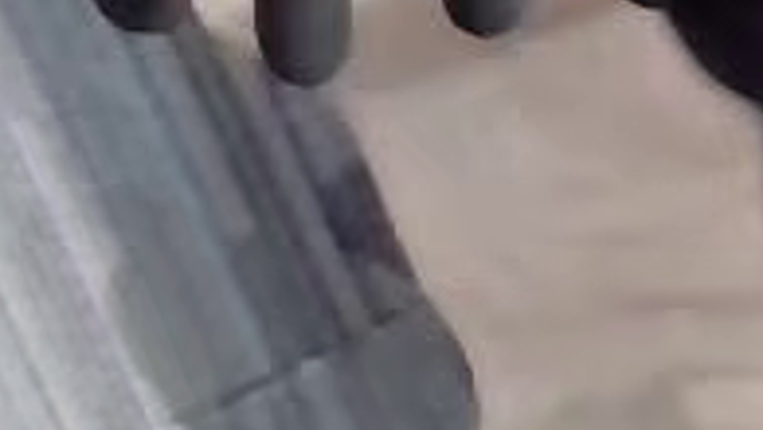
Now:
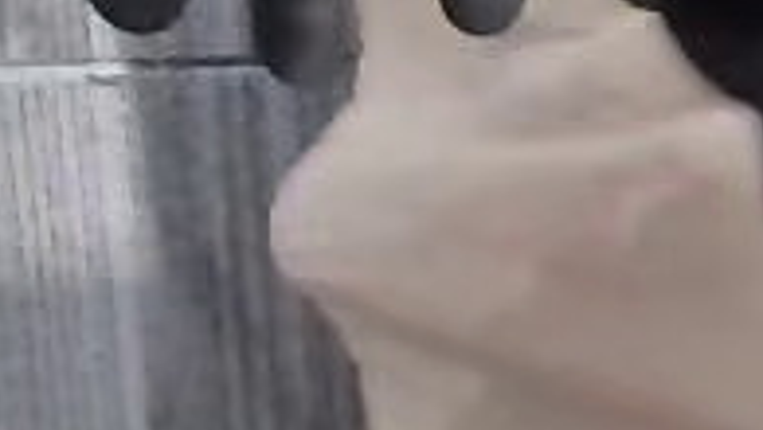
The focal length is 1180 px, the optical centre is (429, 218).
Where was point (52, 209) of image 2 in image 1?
out of view
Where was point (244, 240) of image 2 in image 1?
out of view
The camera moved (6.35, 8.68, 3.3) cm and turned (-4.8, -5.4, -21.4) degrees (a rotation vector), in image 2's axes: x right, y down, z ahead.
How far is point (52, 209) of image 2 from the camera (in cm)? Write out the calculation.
Same point in image 1: out of view, so can't triangulate
Estimated depth: about 59.4 cm
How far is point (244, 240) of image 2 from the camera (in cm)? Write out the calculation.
Same point in image 1: out of view, so can't triangulate
Estimated depth: about 62.7 cm
